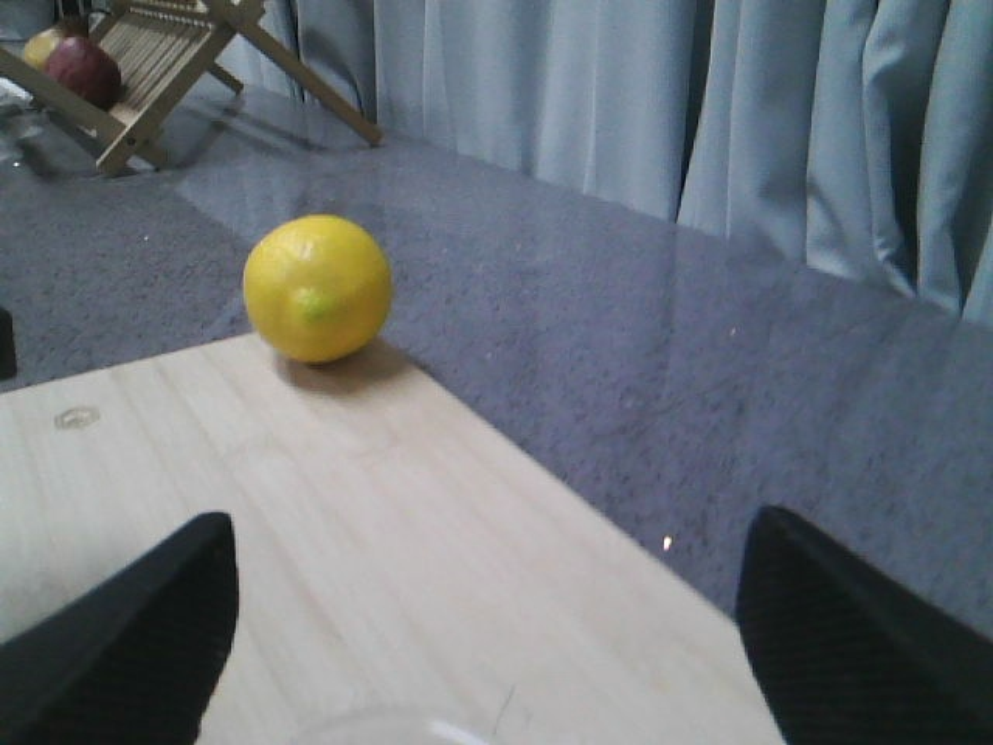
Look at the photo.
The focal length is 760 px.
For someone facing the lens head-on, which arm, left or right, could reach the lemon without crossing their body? right
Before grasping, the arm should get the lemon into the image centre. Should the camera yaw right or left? left
